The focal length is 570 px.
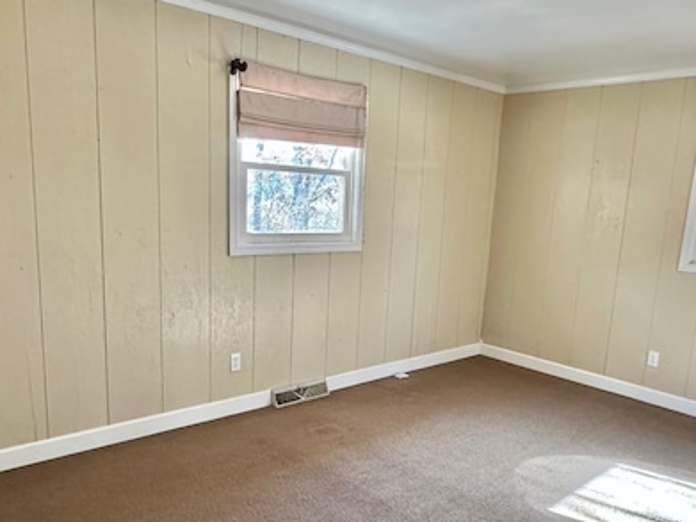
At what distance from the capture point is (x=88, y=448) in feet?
9.99

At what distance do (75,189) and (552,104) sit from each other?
3.60 meters

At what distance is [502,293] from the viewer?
502cm

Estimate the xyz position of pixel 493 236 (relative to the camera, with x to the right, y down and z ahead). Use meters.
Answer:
(1.32, -0.22, 5.08)

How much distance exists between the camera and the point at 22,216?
2.78 m

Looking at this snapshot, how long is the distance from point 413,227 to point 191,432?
2249 millimetres

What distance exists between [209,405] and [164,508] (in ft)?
3.33

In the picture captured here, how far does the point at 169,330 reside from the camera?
3.30 meters

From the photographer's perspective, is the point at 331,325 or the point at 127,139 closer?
the point at 127,139

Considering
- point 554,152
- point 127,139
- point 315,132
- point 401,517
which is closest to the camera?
point 401,517

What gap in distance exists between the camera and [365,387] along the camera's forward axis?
4.23 m

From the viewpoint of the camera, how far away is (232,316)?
3.54 meters

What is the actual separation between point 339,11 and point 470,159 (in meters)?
1.95

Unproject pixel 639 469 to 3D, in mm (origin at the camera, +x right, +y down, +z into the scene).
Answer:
(1617, 1154, 2995)

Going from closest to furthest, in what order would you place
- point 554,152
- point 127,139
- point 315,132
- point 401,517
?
point 401,517 < point 127,139 < point 315,132 < point 554,152

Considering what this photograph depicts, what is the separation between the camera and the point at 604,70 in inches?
164

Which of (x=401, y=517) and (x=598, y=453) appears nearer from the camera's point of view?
(x=401, y=517)

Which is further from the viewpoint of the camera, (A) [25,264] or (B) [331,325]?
(B) [331,325]

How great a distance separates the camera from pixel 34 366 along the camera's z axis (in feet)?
9.40

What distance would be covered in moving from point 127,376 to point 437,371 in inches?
98.5

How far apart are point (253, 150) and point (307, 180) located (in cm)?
44

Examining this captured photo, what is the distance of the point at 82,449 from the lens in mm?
3028

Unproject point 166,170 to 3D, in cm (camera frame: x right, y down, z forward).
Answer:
(-99, -49, 320)
